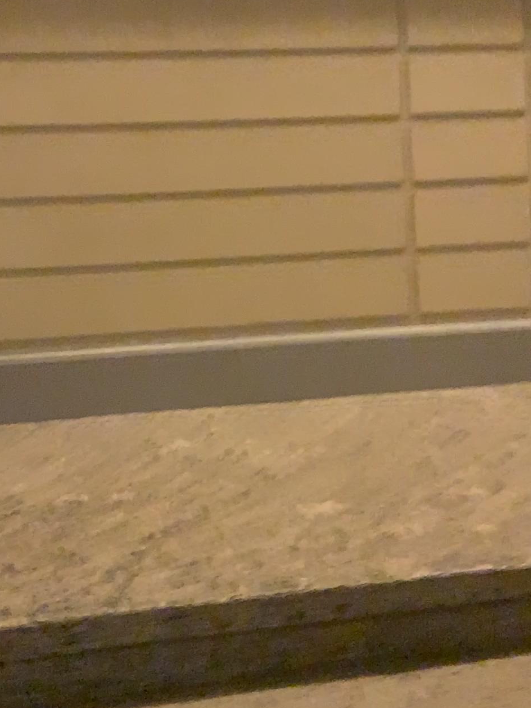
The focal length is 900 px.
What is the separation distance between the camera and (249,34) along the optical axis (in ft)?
12.7

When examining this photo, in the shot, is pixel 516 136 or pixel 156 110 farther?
pixel 516 136

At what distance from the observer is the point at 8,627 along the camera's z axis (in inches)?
59.7

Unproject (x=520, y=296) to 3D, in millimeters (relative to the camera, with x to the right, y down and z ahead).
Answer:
(1175, -265, 4221)

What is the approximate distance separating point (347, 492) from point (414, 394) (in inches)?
59.5

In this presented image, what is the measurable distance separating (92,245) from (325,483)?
1.93m

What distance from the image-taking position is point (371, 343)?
13.3 feet

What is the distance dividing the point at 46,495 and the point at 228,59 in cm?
230

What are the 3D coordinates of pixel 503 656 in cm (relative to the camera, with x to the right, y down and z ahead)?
(42, 53, 164)

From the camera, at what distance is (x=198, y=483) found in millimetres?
2385

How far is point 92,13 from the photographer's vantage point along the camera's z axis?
3.73m

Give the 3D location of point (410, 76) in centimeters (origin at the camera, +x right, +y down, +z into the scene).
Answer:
(65, -125, 404)

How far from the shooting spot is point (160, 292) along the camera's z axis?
3.90 m

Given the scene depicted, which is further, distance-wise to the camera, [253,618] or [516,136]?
[516,136]

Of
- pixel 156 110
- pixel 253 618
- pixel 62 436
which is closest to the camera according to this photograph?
pixel 253 618

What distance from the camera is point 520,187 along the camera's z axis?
418 centimetres

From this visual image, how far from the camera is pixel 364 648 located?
1643mm

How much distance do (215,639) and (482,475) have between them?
0.94 meters

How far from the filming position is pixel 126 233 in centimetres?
384

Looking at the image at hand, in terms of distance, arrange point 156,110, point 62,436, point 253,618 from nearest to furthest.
1. point 253,618
2. point 62,436
3. point 156,110

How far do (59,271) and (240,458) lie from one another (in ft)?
5.02

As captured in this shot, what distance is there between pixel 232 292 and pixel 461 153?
1229 mm
